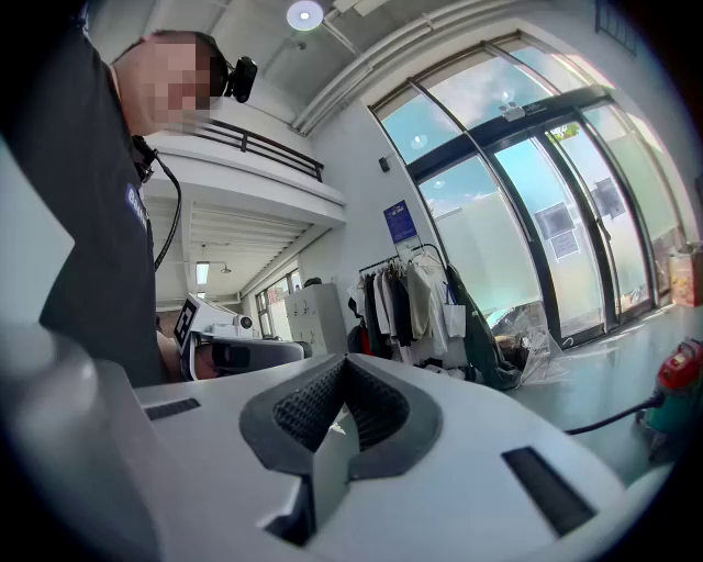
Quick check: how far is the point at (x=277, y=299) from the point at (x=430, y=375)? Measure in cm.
I'd say 462.5 cm.
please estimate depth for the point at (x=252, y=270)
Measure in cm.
Somewhere near 396.0 cm.
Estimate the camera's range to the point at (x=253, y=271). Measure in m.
Approximately 4.067 m.
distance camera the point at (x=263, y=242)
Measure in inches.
About 112.0 in.
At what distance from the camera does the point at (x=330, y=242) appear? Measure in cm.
Somewhere near 259.4 cm.
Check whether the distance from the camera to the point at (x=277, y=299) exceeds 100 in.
yes
